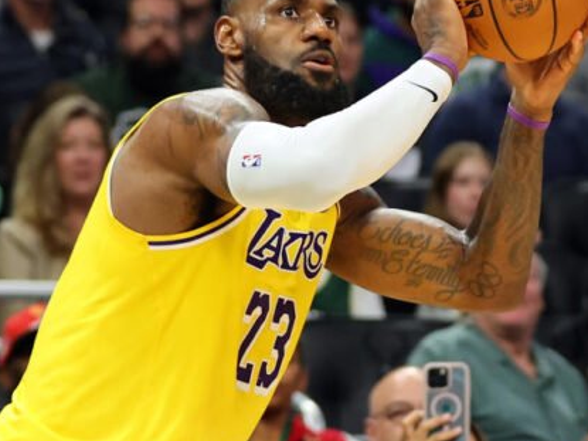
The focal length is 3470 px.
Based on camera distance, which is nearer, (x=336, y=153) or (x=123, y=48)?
(x=336, y=153)

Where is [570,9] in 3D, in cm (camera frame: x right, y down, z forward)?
(67, -52, 846)

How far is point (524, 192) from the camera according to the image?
8.86 metres

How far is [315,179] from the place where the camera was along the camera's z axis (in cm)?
727

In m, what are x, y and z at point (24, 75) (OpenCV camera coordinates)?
(-1.45, -0.78, 18.75)

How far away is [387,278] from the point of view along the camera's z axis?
30.1ft

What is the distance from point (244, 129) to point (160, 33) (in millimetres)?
10708

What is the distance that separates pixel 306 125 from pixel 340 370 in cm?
783

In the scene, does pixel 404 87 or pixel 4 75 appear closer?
pixel 404 87

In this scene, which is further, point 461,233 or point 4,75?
point 4,75

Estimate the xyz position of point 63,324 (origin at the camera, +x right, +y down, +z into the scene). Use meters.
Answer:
(-0.55, 0.25, 8.25)

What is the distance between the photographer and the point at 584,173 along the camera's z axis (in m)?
18.5

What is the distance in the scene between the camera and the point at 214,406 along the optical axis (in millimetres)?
8232

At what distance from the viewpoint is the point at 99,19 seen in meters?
22.0

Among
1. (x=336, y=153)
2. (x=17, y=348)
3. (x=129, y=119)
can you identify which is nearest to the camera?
(x=336, y=153)

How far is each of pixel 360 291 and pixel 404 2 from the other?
15.7 feet

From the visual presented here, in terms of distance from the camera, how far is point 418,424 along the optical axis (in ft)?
38.3

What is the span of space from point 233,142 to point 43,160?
8.58 m

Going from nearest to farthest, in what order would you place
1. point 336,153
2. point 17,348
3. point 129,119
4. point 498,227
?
1. point 336,153
2. point 498,227
3. point 17,348
4. point 129,119

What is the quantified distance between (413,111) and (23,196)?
28.8 feet

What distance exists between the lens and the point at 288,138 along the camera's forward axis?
737 cm

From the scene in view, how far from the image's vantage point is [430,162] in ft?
61.3

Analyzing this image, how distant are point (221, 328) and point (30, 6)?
10.9m
